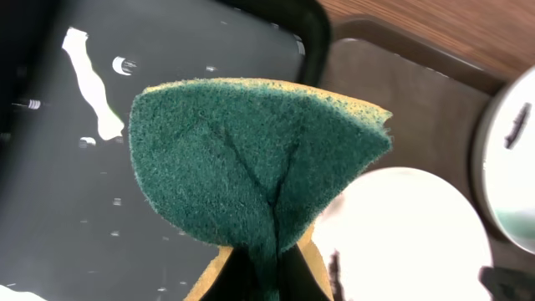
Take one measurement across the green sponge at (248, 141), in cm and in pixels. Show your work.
True size ≈ 5.2 cm
Opposite edges: (183, 229), (292, 84)
Apparent size = √((292 - 183)² + (229 - 84)²) = 181 px
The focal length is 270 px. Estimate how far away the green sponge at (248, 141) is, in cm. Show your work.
Distance = focal length · true size / apparent size = 270 · 5.2 / 181 = 7.8 cm
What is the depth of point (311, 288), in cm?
5.8
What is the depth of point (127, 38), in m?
0.188
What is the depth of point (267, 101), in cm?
7.1
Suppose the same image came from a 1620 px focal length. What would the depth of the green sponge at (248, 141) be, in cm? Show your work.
Distance = focal length · true size / apparent size = 1620 · 5.2 / 181 = 46.5 cm
